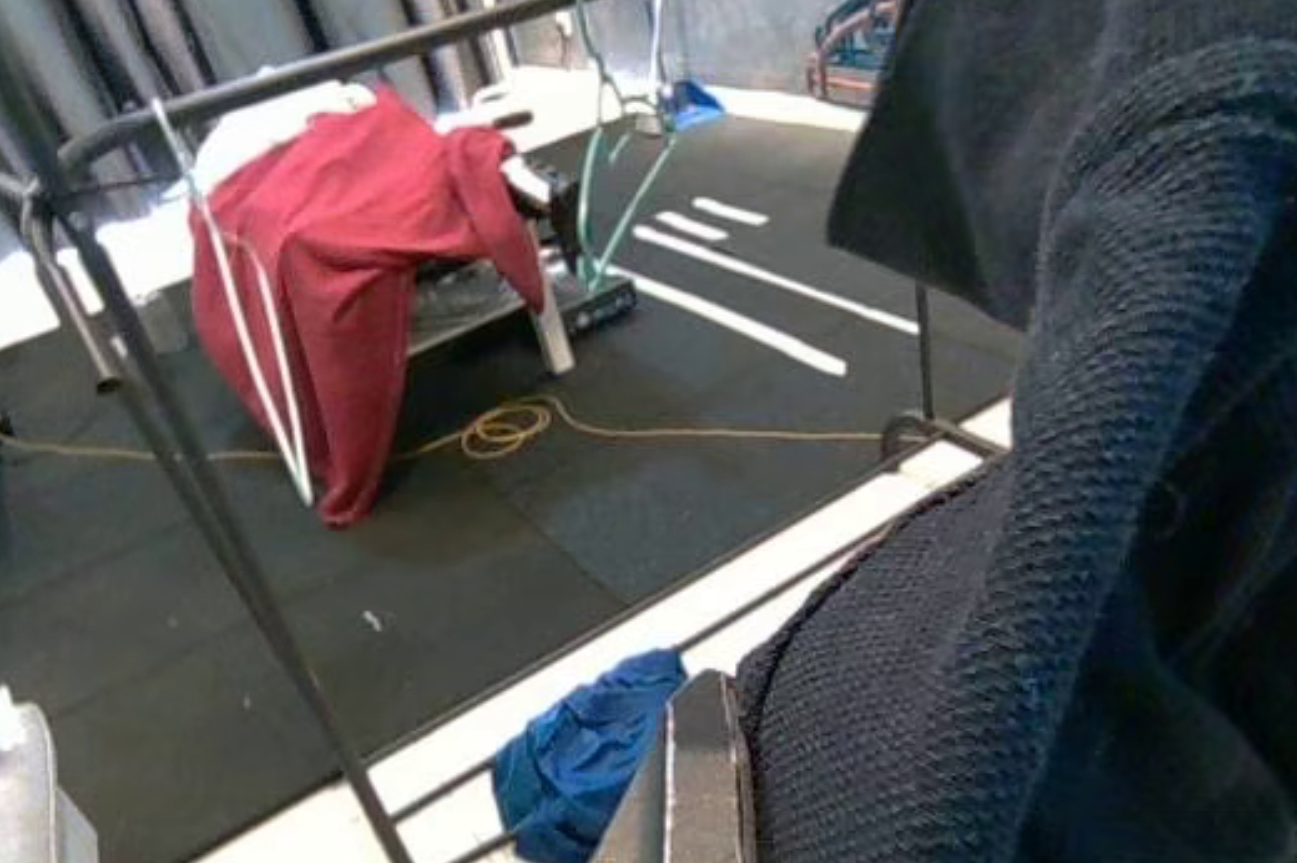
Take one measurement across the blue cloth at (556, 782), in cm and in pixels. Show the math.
Physical size ≈ 25.2 cm
Opposite edges: (517, 854), (623, 660)
Size in the image = sqrt((623 - 517)^2 + (854 - 660)^2) = 221 px
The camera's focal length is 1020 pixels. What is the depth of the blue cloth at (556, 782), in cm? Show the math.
Depth = focal length * physical size / size in the image = 1020 * 25.2 / 221 = 116.3 cm
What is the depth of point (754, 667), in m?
0.10
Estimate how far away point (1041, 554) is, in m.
0.06
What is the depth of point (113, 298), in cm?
67.8
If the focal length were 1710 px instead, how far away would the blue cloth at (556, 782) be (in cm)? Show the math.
Depth = focal length * physical size / size in the image = 1710 * 25.2 / 221 = 195.0 cm
